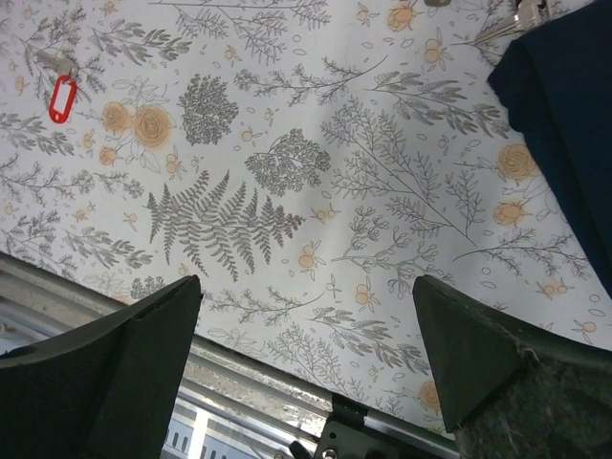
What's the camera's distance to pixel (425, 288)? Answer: 13.5 cm
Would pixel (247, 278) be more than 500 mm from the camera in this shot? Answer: No
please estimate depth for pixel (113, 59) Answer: 35.3 cm
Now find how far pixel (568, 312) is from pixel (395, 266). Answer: 13.6 cm
